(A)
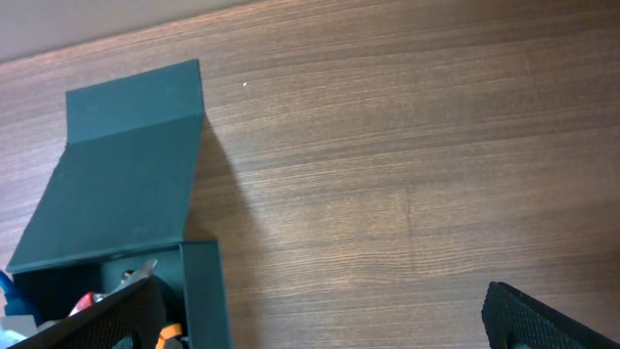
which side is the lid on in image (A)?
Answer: left
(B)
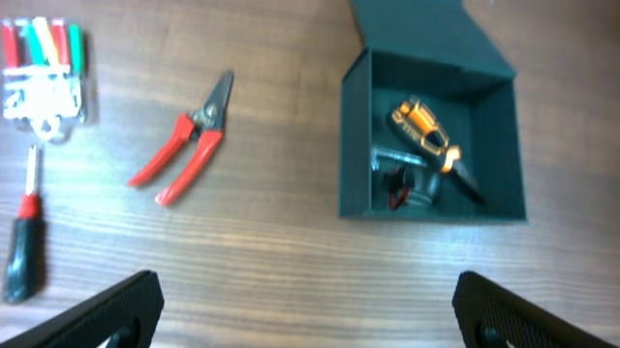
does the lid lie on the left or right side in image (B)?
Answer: right
